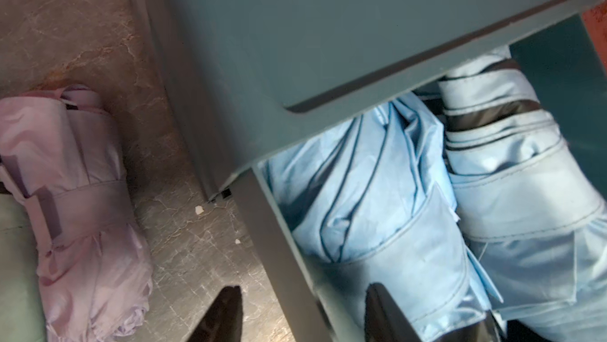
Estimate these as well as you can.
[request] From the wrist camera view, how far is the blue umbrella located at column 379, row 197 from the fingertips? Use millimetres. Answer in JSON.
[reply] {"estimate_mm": 39}
